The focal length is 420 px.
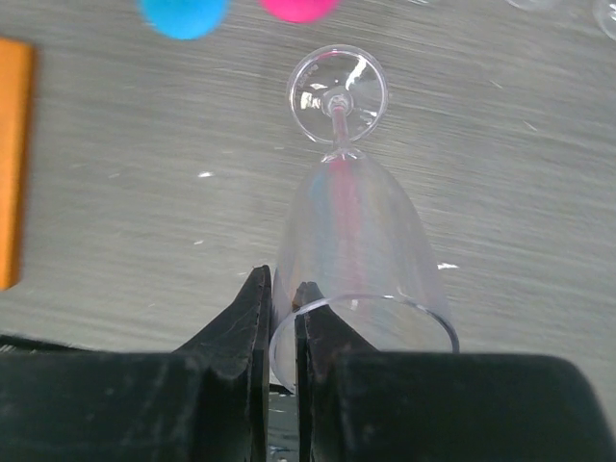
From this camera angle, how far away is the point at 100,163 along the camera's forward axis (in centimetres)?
36.1

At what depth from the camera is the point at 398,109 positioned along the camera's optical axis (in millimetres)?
363

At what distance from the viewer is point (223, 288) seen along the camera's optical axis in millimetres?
390

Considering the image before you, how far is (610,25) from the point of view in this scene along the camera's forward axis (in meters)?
0.356

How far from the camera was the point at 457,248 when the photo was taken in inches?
15.45

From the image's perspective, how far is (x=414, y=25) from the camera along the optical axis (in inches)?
13.75

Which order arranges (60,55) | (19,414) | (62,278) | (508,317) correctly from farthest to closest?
(508,317) > (62,278) > (60,55) > (19,414)

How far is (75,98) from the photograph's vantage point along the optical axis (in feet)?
1.142

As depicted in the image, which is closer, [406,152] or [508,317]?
[406,152]

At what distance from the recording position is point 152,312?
15.46 inches

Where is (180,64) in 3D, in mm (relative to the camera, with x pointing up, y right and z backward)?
(140, -108, -347)

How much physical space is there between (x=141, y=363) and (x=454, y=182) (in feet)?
1.244

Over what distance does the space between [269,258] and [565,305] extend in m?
0.290

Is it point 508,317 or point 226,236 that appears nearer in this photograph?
point 226,236

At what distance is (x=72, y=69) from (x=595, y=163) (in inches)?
18.33

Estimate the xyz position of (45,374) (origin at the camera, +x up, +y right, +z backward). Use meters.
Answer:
(-0.011, -0.021, -0.032)

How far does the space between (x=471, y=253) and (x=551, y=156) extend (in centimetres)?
11.0

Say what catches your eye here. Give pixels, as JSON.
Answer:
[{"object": "clear wine glass", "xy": [354, 221]}]
